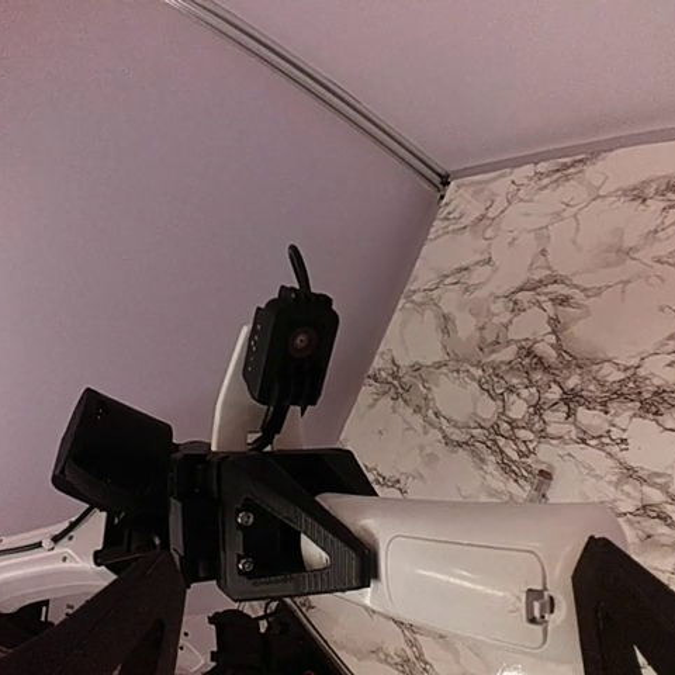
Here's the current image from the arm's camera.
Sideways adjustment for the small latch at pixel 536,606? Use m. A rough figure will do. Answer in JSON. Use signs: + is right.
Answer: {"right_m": 0.04}
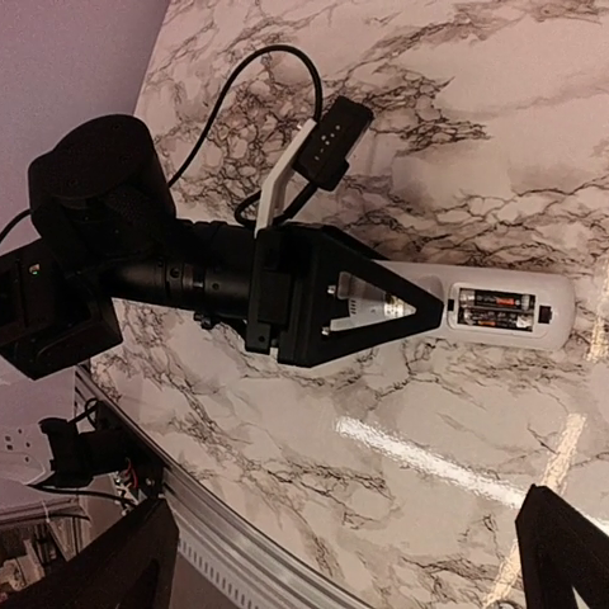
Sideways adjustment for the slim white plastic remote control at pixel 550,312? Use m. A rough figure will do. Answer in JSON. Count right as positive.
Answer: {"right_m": 0.12}
